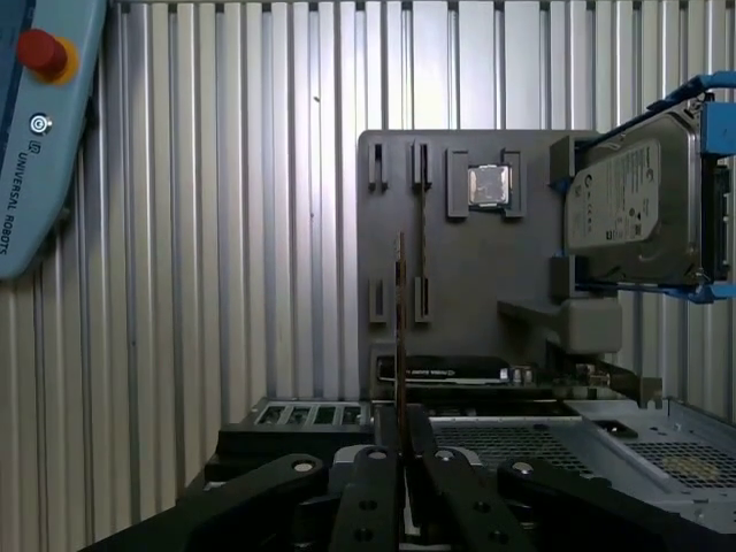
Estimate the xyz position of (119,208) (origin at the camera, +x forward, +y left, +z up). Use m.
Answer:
(0.385, 0.213, 0.062)

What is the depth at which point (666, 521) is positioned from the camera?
0.086m

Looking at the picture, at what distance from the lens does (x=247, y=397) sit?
388 mm

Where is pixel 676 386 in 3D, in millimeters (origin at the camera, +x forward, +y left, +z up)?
(392, -268, -92)

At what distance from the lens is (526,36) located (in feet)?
1.261

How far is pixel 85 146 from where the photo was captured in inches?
15.13

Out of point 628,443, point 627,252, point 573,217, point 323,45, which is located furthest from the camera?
point 323,45

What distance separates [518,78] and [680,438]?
312 mm

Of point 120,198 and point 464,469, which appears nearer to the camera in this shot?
point 464,469

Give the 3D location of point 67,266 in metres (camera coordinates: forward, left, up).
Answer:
(0.386, 0.259, 0.013)

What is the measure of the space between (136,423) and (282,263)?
18.8 centimetres

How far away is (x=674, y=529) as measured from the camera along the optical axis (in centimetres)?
8.3

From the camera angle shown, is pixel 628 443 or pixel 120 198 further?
pixel 120 198

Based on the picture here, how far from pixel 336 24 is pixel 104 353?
0.345 metres

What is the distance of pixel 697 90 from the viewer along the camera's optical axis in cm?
23.3

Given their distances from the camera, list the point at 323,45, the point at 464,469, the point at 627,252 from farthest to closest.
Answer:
the point at 323,45 → the point at 627,252 → the point at 464,469

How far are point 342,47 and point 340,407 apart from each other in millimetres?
300

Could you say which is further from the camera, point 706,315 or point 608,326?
point 706,315

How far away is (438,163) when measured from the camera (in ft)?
1.235

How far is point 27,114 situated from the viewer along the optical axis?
1.128 feet

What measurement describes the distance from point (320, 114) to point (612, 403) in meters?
0.349

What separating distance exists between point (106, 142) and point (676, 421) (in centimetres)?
53.1

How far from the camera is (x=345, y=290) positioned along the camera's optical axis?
15.21 inches
